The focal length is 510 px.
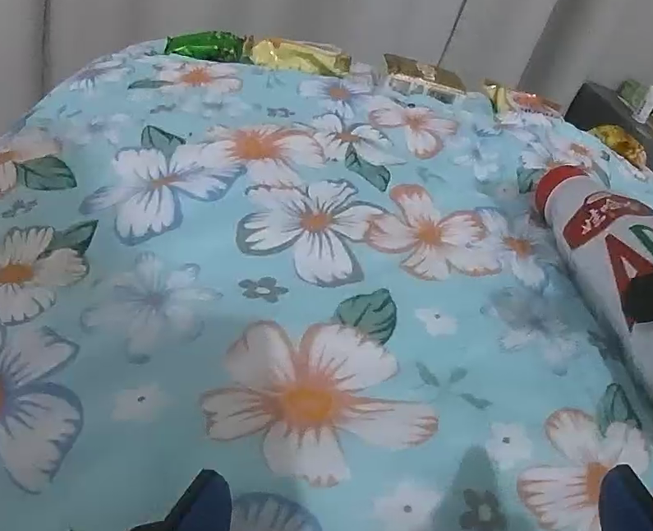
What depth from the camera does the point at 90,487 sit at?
0.389 feet

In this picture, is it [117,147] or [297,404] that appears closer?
[297,404]

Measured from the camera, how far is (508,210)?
11.26 inches

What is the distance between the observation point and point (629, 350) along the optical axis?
0.19m

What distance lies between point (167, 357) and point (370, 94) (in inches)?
11.04

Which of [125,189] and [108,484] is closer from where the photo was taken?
[108,484]

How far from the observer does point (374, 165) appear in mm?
288

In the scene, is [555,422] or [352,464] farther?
[555,422]

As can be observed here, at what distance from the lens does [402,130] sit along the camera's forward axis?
336mm

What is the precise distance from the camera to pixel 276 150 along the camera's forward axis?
0.27 metres

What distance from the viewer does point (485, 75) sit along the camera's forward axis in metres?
1.08

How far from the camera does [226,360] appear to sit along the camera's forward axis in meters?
0.16

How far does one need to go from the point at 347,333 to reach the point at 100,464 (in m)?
0.10

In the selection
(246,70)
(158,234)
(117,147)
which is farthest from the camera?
(246,70)

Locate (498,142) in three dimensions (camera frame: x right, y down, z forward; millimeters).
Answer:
(125, -96, 359)

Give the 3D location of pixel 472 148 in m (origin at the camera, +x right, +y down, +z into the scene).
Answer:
(0.100, -0.085, 0.343)

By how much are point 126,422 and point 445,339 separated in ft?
0.39

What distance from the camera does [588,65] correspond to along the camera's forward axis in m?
1.04

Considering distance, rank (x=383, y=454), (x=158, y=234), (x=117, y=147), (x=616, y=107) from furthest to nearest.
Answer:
(x=616, y=107)
(x=117, y=147)
(x=158, y=234)
(x=383, y=454)

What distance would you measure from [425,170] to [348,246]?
0.340ft

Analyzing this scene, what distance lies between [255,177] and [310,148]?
0.05 metres

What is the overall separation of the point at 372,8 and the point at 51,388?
3.430ft

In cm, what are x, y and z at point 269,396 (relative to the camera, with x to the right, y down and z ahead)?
(-1.8, 4.0, 15.4)
